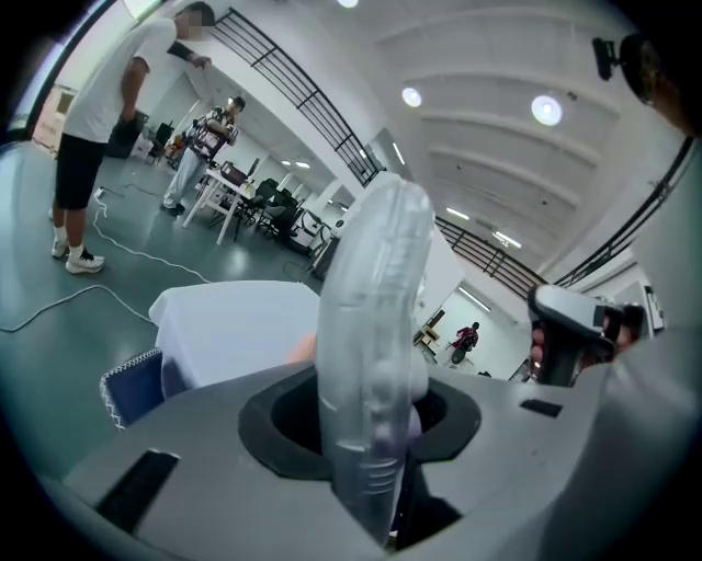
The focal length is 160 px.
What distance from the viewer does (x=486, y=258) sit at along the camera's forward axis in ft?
13.360

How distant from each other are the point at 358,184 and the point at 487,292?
4.987 m

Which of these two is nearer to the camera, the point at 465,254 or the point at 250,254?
the point at 250,254

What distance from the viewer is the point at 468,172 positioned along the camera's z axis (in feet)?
16.052

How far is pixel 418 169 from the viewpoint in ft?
19.486

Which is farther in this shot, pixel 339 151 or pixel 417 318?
pixel 339 151

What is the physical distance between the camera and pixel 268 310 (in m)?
0.458

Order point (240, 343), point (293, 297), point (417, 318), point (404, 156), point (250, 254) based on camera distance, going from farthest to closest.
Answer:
1. point (404, 156)
2. point (417, 318)
3. point (250, 254)
4. point (293, 297)
5. point (240, 343)

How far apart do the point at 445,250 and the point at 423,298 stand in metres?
1.118

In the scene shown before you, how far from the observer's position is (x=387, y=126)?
4135 mm

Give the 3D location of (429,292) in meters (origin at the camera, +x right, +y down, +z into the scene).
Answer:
(1.520, 0.248, 3.155)

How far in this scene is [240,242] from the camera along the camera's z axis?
2320 mm

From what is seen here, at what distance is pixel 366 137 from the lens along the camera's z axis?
4.143 metres

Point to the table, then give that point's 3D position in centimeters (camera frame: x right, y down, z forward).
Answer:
(229, 318), at (-28.7, 9.0, 32.8)

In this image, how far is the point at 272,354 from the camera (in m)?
0.339

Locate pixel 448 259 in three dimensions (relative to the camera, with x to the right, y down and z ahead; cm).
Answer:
(194.0, -42.5, 313.2)

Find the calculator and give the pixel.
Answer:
[372, 329]

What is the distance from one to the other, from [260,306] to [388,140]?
7383 mm

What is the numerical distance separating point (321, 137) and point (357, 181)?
1712 millimetres
